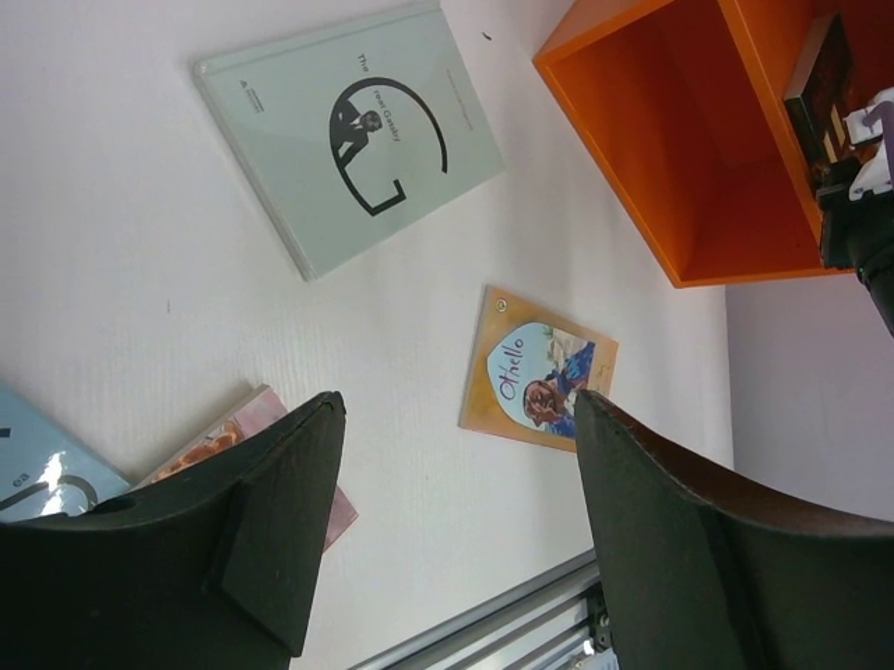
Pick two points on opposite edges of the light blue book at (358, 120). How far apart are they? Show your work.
Actual span ≈ 14.8 cm
Edges: (312, 33), (412, 222)
Span in the image = sqrt((412 - 312)^2 + (222 - 33)^2) = 214 px
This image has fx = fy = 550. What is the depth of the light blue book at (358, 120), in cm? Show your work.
Depth = focal length * actual span / span in the image = 550 * 14.8 / 214 = 38.0 cm
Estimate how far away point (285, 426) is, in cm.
11.5
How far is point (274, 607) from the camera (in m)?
0.096
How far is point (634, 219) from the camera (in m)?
0.649
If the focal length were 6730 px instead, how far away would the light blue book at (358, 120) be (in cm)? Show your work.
Depth = focal length * actual span / span in the image = 6730 * 14.8 / 214 = 465.4 cm
